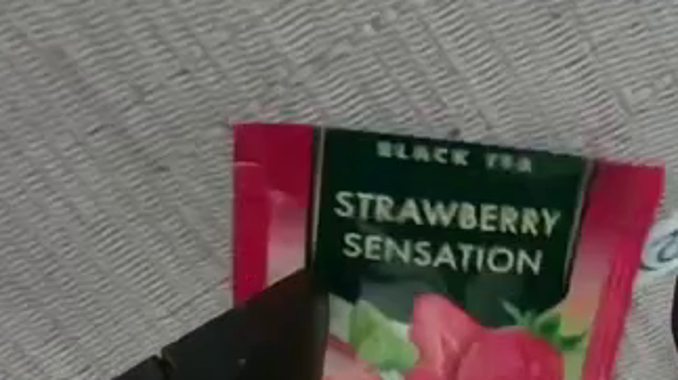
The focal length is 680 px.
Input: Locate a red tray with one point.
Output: no red tray in view
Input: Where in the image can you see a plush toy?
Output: not in frame
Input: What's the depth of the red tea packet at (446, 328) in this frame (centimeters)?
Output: 11.7 centimetres
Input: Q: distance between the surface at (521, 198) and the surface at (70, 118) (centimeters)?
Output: 7.1 centimetres
